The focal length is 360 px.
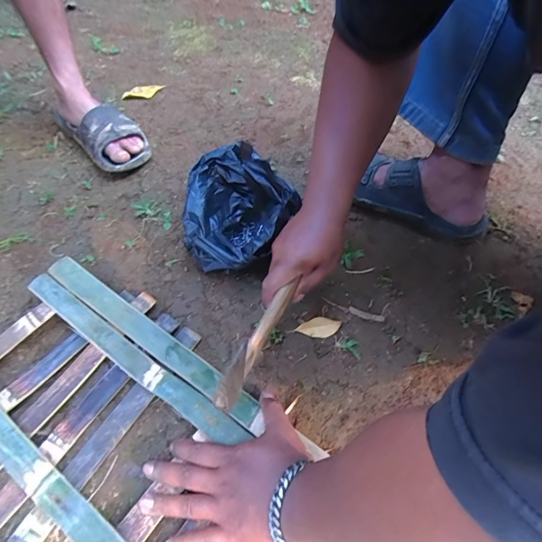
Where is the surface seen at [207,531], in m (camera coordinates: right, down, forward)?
(-0.061, 0.251, 0.347)

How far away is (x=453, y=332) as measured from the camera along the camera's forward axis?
50.0cm

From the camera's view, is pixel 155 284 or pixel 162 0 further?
pixel 162 0

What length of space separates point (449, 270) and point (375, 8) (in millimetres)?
396

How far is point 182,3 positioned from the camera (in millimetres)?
1160

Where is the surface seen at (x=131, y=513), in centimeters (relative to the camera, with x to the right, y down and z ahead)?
(-14.2, 24.7, 36.5)

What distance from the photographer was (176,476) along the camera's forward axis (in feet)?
1.20

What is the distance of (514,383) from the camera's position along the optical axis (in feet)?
0.44

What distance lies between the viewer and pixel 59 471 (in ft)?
1.26

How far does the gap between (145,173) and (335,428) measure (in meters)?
0.56

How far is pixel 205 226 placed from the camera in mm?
515

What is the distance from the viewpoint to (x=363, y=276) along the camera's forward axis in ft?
1.80

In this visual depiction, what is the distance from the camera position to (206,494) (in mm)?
356

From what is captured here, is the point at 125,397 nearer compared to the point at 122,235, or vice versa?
the point at 125,397

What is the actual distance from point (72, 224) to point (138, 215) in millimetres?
114

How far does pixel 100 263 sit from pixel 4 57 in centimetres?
85.8

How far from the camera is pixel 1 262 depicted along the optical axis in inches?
22.93

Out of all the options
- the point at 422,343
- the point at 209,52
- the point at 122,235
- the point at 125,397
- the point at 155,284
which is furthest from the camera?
the point at 209,52

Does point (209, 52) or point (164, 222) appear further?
point (209, 52)

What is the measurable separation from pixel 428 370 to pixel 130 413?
1.227 ft

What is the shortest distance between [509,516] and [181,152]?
74.6cm

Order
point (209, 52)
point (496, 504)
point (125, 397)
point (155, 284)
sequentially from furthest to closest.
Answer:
point (209, 52) → point (155, 284) → point (125, 397) → point (496, 504)

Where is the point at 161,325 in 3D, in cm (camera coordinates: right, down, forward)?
(-15.0, 7.5, 49.0)
